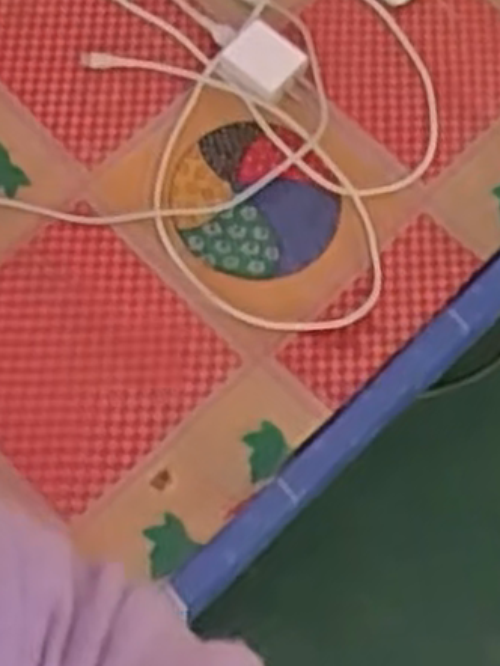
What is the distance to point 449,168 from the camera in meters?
0.82

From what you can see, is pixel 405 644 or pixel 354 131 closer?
pixel 354 131

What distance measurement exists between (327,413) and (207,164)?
0.612ft

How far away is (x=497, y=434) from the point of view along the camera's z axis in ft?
4.47

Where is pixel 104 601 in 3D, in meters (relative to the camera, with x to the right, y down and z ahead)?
(-0.040, 0.072, 0.329)

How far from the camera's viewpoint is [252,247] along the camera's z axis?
777 millimetres

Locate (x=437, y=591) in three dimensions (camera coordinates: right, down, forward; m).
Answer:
(0.202, 0.276, 1.331)

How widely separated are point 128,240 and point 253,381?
0.12 meters

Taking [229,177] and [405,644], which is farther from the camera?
[405,644]

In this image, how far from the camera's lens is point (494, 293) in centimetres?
78.5

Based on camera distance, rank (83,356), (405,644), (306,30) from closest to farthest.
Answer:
(83,356) → (306,30) → (405,644)

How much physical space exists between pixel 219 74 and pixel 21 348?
9.22 inches

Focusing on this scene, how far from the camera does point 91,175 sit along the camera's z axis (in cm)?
77.1

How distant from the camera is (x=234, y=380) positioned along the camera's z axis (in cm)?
74.9

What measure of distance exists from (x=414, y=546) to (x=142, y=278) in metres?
0.69

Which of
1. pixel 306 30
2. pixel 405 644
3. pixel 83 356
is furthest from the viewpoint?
pixel 405 644

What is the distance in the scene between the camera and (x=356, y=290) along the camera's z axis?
30.56 inches

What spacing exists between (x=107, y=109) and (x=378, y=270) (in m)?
0.22

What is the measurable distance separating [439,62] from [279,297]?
22.3cm

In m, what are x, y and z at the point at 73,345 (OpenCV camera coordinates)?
(-0.114, 0.008, 0.752)

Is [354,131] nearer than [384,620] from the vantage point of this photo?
Yes

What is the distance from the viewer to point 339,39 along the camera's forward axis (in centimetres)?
83.9

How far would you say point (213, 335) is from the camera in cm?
75.5
